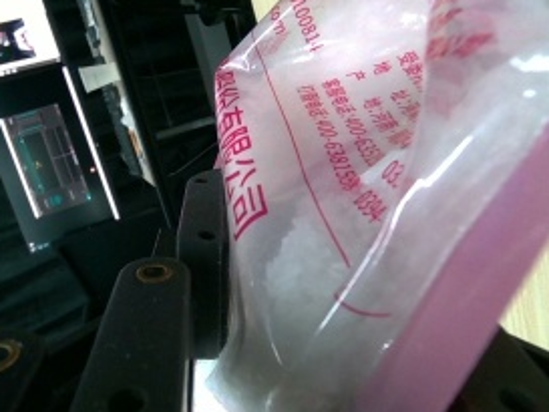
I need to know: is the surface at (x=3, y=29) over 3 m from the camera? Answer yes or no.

no

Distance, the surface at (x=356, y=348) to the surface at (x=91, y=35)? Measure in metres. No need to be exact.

about 1.5 m

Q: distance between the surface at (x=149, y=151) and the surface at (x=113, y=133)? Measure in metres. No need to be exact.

about 0.6 m

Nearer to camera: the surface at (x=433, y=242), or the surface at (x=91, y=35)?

the surface at (x=433, y=242)

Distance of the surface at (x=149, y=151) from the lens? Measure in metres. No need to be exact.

about 1.3 m

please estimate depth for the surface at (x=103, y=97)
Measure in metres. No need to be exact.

about 1.7 m

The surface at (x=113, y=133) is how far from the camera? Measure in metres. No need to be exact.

about 1.8 m

